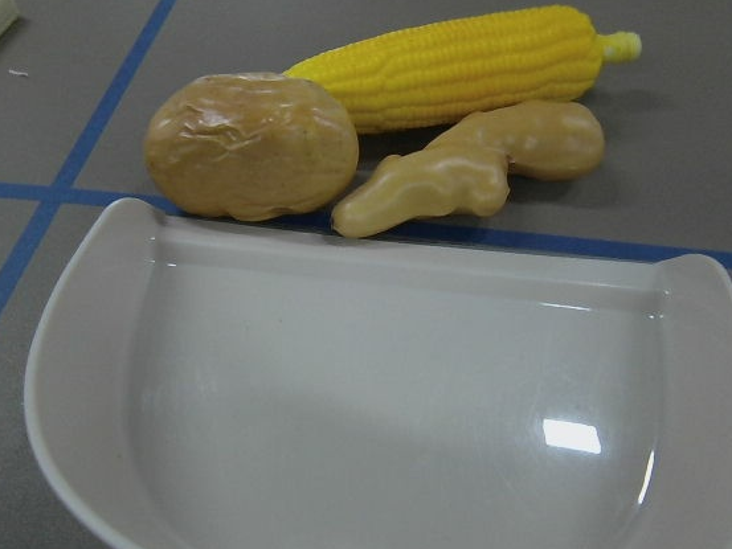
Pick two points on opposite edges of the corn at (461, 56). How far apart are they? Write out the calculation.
True span ≈ 4.3 cm
Endpoints: (455, 20), (472, 111)
Span in the image = sqrt((472 - 455)^2 + (111 - 20)^2) = 93 px
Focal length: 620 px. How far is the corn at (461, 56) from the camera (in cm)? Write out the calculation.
Distance from the camera = focal length * true span / span in the image = 620 * 4.3 / 93 = 28.7 cm
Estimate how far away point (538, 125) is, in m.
0.28
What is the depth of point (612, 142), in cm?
31.5
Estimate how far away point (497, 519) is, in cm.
20.0
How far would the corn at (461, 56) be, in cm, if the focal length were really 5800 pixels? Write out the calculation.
Distance from the camera = focal length * true span / span in the image = 5800 * 4.3 / 93 = 268.2 cm
